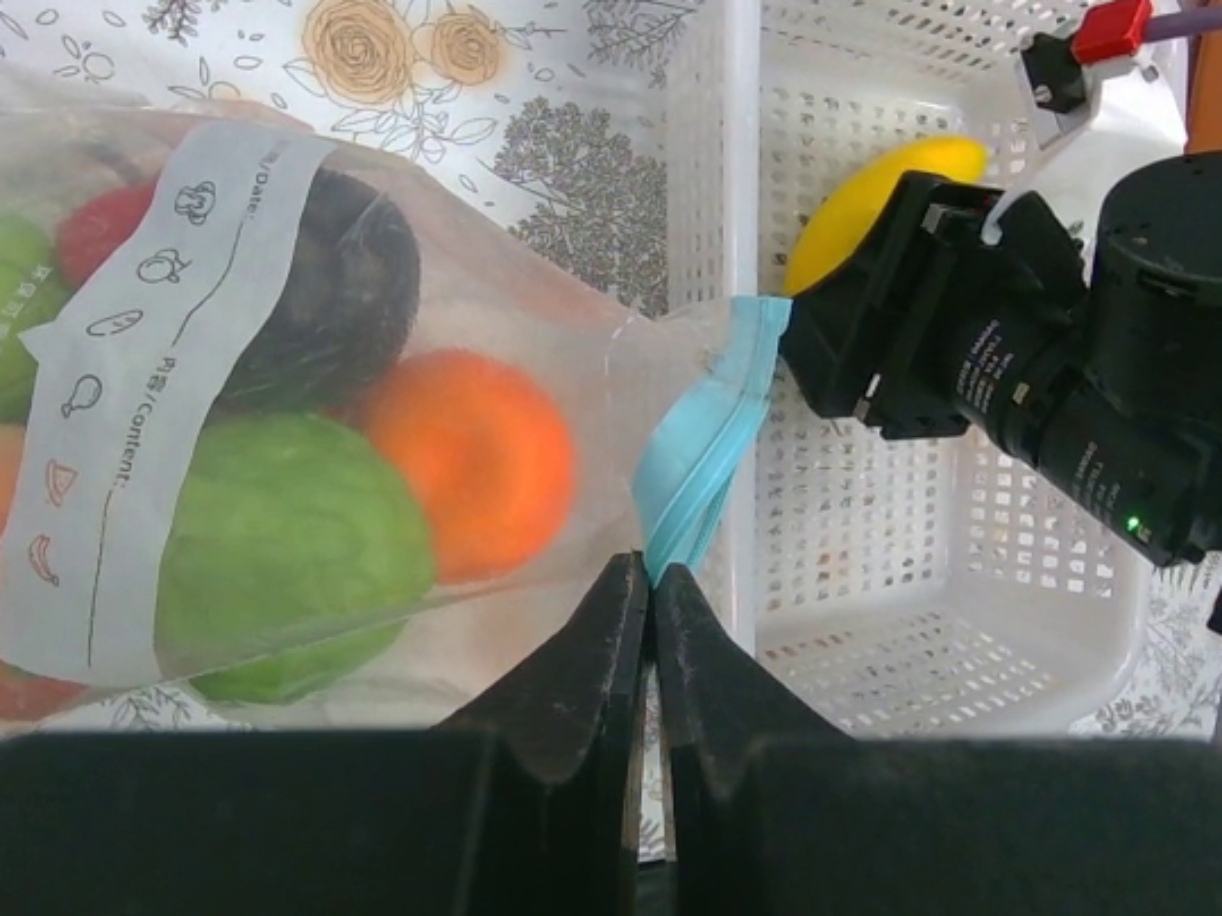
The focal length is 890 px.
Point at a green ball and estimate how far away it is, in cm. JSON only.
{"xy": [300, 531], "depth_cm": 21.6}
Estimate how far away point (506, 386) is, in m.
0.28
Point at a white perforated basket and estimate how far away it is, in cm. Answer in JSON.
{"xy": [919, 586], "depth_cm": 50.9}
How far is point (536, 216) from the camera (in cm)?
36.6
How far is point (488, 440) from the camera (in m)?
0.27
